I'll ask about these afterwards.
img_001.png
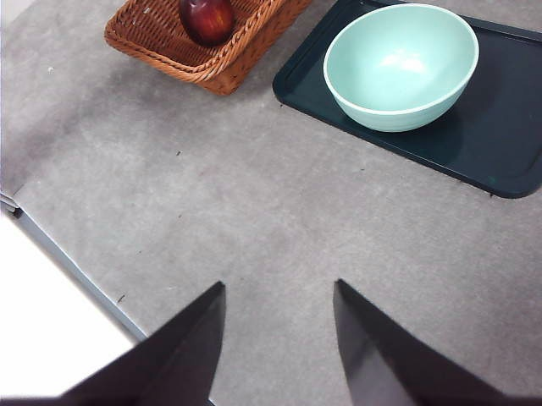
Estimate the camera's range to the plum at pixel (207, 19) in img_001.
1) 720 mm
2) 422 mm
2)
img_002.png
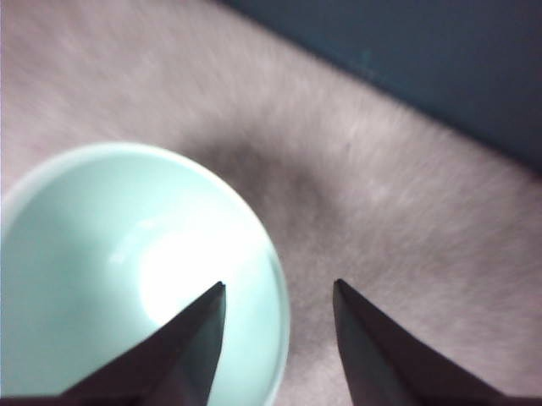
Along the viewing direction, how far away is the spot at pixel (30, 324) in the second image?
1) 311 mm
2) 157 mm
2)
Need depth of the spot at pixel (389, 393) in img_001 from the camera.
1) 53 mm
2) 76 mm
2)
